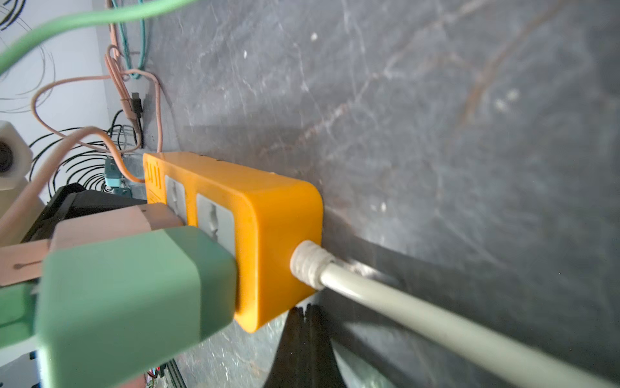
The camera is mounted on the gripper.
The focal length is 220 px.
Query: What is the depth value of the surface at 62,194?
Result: 19.3 cm
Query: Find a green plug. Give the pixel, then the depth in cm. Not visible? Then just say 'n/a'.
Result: 134,288, 6.0 cm
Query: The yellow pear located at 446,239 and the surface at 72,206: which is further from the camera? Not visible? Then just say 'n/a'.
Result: n/a
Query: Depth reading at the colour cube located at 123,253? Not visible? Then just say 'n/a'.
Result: n/a
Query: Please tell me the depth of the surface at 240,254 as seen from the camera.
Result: 7.4 cm
